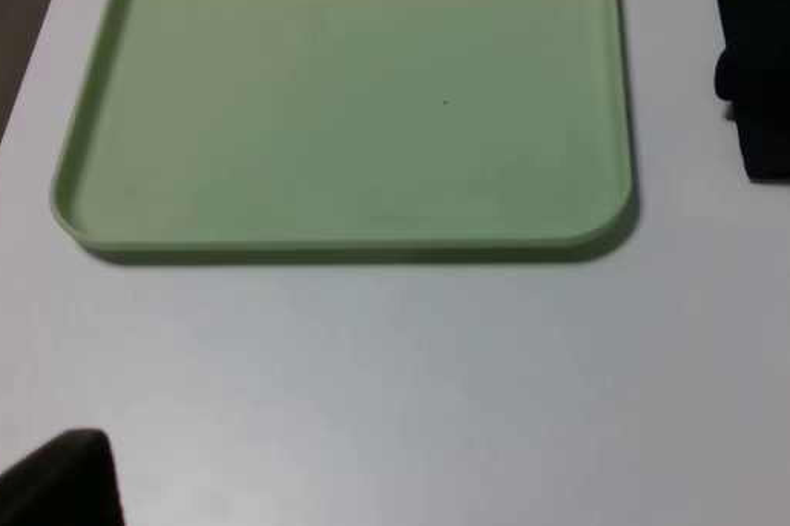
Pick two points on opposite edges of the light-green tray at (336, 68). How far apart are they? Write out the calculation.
True span ≈ 26.9 cm
Edges: (87, 72), (621, 63)
Span in the image = √((621 − 87)² + (72 − 63)²) = 534 px
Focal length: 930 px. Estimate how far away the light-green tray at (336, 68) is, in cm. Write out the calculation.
Distance from the camera = focal length × true span / span in the image = 930 × 26.9 / 534 = 46.8 cm
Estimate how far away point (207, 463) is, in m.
0.373
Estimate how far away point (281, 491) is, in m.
0.365
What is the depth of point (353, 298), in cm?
40.9
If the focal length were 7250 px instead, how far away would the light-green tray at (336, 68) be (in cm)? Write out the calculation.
Distance from the camera = focal length × true span / span in the image = 7250 × 26.9 / 534 = 365.2 cm
